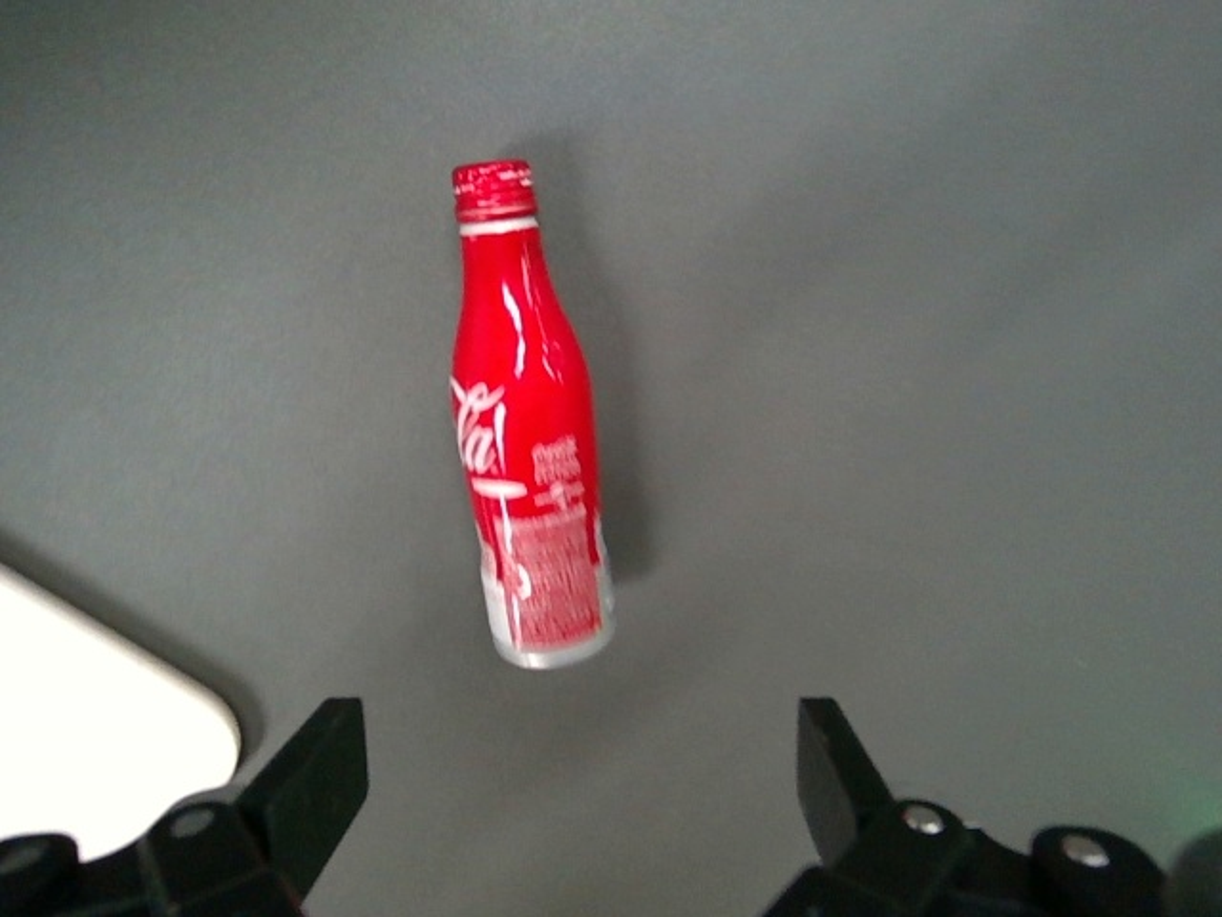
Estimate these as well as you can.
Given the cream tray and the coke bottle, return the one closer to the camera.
The coke bottle
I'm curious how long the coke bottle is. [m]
0.179 metres
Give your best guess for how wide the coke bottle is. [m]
0.048 metres
